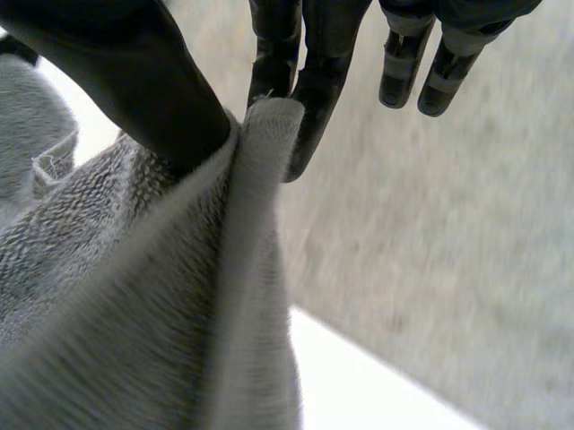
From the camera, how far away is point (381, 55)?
0.594 metres

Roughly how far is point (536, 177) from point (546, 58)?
0.165 meters

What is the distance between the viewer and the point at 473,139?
20.55 inches

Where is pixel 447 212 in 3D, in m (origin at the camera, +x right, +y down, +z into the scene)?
(0.249, 0.001, 0.535)

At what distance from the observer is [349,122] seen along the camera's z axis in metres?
0.617

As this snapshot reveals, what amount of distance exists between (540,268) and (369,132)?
318 millimetres

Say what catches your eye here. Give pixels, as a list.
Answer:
- towel [162, 296]

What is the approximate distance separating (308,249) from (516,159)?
350 mm

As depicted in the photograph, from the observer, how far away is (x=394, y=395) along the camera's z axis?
48.8 centimetres

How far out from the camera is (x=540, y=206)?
479mm

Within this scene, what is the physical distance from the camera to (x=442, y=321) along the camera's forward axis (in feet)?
1.746

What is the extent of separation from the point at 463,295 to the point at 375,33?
450 millimetres

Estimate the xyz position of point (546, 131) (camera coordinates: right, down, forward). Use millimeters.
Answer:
(360, -111, 479)

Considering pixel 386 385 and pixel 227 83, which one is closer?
pixel 386 385

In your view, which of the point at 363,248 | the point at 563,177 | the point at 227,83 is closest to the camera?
the point at 563,177

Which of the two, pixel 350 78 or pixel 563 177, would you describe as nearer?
pixel 563 177

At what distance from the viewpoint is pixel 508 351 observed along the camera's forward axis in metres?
0.490

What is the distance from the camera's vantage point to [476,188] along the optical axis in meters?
0.517
